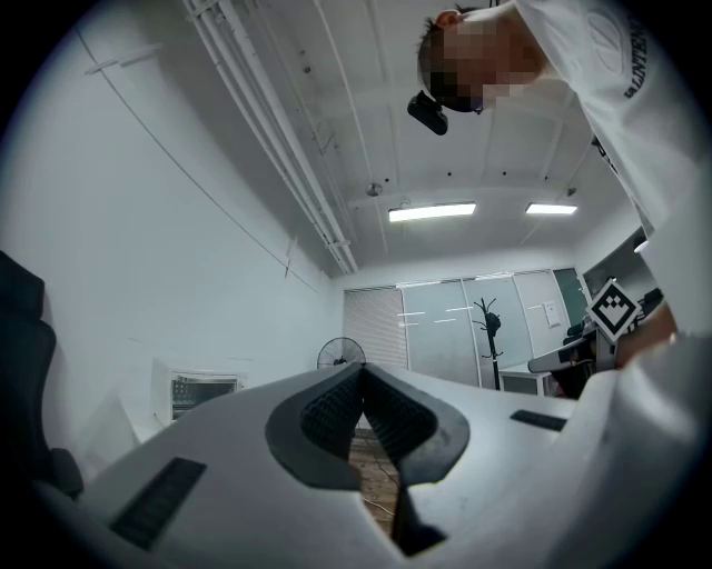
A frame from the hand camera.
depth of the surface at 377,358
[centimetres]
approx. 254.8 centimetres
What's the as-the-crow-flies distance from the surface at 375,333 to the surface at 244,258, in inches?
approx. 86.5 inches
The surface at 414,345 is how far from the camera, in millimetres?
approx. 2505 millimetres
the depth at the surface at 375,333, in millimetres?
approx. 2723 millimetres
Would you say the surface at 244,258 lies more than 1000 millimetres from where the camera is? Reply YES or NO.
YES
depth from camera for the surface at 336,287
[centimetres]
approx. 321.8 centimetres
